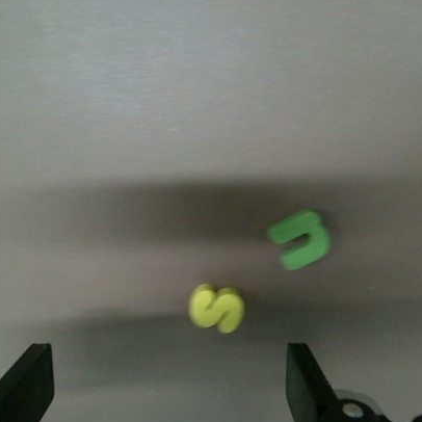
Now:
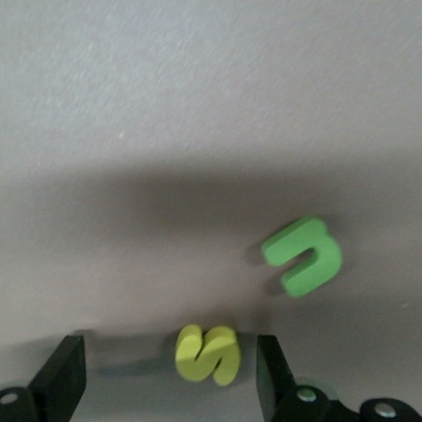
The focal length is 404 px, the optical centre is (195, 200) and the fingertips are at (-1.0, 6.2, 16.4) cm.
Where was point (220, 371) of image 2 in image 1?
[225, 321]
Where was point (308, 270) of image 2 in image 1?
[302, 251]
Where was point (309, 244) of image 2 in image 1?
[305, 231]
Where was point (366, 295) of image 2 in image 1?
[345, 276]
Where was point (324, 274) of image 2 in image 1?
[315, 255]
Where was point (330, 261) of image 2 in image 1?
[320, 245]
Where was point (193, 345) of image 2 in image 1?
[205, 298]
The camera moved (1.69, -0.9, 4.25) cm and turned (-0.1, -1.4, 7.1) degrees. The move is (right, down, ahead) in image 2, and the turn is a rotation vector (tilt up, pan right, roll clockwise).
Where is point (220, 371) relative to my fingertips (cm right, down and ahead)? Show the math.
Same point in image 1: (225, 321)
Lens distortion: small
Corrected for the turn = (225, 321) rotated by (0.1, 1.4, -7.1) degrees = (250, 315)
Disparity in y = 315 − 371 = -56 px
Pixels from centre = 315 − 200 = 115 px
Depth = (focal length × move down − pixels from centre × move ahead) / disparity = (404 × (-0.9) − 115 × 4.25) / (-56) = (-363.6 − 488.75) / (-56) = -852.35 / (-56) = 15.2 cm
Right of the camera = (x − centre x) × depth / focal length = (220 − 195) × 15.2 / 404 = 0.9 cm
Down from the camera = (y − centre y) × depth / focal length = (371 − 200) × 15.2 / 404 = 6.4 cm
From the fingertips = (right, down, depth) − fingertips = (0.9, 6.4, 15.2) − (-1.0, 6.2, 16.4) = (1.9, 0.2, -1.2) cm
Between the fingers? yes
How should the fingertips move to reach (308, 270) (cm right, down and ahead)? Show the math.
Same point in image 1: (302, 251)
Lens distortion: small
Corrected for the turn = (302, 251) rotated by (0.1, 1.4, -7.1) degrees = (318, 236)
Disparity in y = 236 − 270 = -34 px
Pixels from centre = 236 − 200 = 36 px
Depth = (focal length × move down − pixels from centre × move ahead) / disparity = (404 × (-0.9) − 36 × 4.25) / (-34) = (-363.6 − 153) / (-34) = -516.6 / (-34) = 15.2 cm
Right of the camera = (x − centre x) × depth / focal length = (308 − 195) × 15.2 / 404 = 4.3 cm
Down from the camera = (y − centre y) × depth / focal length = (270 − 200) × 15.2 / 404 = 2.6 cm
From the fingertips = (right, down, depth) − fingertips = (4.3, 2.6, 15.2) − (-1.0, 6.2, 16.4) = (5.3, -3.6, -1.2) cm
Between the fingers? no
